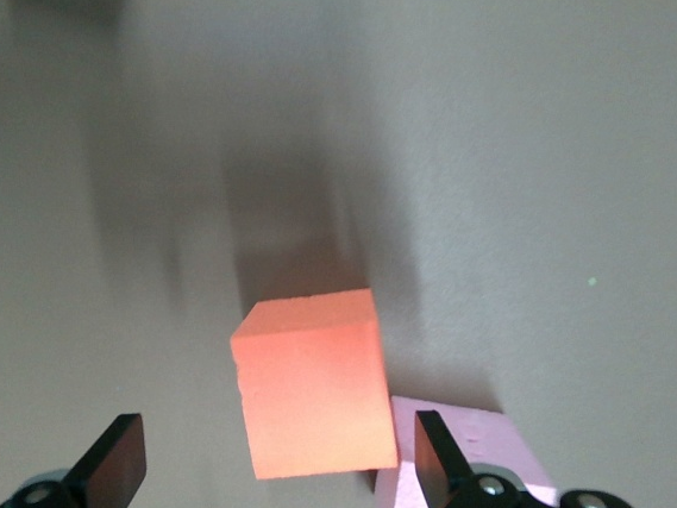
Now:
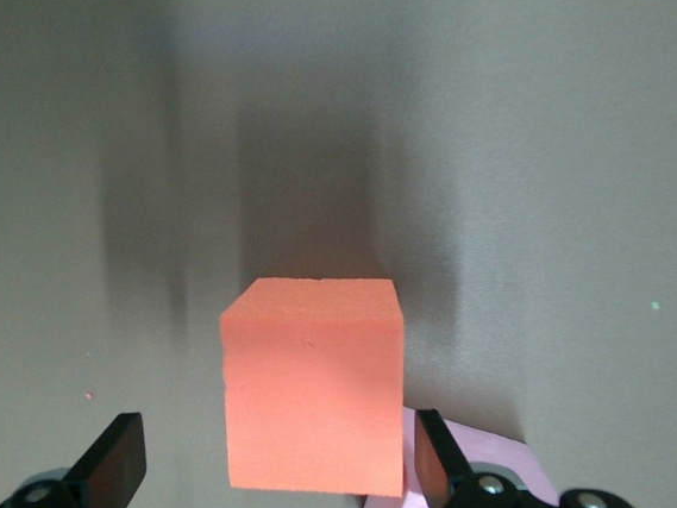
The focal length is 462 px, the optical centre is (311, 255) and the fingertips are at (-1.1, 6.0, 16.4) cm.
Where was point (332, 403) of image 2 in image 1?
[331, 398]
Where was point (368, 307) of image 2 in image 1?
[350, 315]
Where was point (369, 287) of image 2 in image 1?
[350, 298]
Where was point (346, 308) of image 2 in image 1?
[332, 318]
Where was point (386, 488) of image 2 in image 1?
[383, 462]
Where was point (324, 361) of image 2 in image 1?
[320, 364]
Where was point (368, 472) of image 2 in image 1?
[367, 451]
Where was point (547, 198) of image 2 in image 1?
[489, 203]
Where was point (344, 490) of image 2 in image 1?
[350, 468]
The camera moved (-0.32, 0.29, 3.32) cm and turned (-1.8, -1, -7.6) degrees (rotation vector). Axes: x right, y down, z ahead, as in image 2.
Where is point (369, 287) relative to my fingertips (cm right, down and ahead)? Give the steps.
Same point in image 1: (350, 298)
Lens distortion: small
Corrected for the turn = (350, 298) rotated by (1.8, 1, 7.6) degrees = (353, 289)
Disparity in x = 353 − 369 = -16 px
Pixels from centre = 353 − 311 = 42 px
Depth = (focal length × move right − pixels from centre × move ahead) ÷ disparity = (462 × (-0.32) − 42 × 3.32) ÷ (-16) = (-147.84 − 139.44) ÷ (-16) = -287.28 ÷ (-16) = 18.0 cm
Right of the camera = (x − centre x) × depth ÷ focal length = (369 − 311) × 18.0 ÷ 462 = 2.3 cm
Down from the camera = (y − centre y) × depth ÷ focal length = (287 − 255) × 18.0 ÷ 462 = 1.2 cm
Offset = (right, down, depth) − fingertips = (2.3, 1.2, 18.0) − (-1.1, 6.0, 16.4) = (3.4, -4.8, 1.6) cm
Between the fingers? no
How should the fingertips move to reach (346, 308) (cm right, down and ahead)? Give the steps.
Same point in image 1: (332, 318)
Lens distortion: small
Corrected for the turn = (332, 318) rotated by (1.8, 1, 7.6) degrees = (332, 306)
Disparity in x = 332 − 346 = -14 px
Pixels from centre = 332 − 311 = 21 px
Depth = (focal length × move right − pixels from centre × move ahead) ÷ disparity = (462 × (-0.32) − 21 × 3.32) ÷ (-14) = (-147.84 − 69.72) ÷ (-14) = -217.56 ÷ (-14) = 15.5 cm
Right of the camera = (x − centre x) × depth ÷ focal length = (346 − 311) × 15.5 ÷ 462 = 1.2 cm
Down from the camera = (y − centre y) × depth ÷ focal length = (308 − 255) × 15.5 ÷ 462 = 1.8 cm
Offset = (right, down, depth) − fingertips = (1.2, 1.8, 15.5) − (-1.1, 6.0, 16.4) = (2.3, -4.2, -0.9) cm
Between the fingers? no
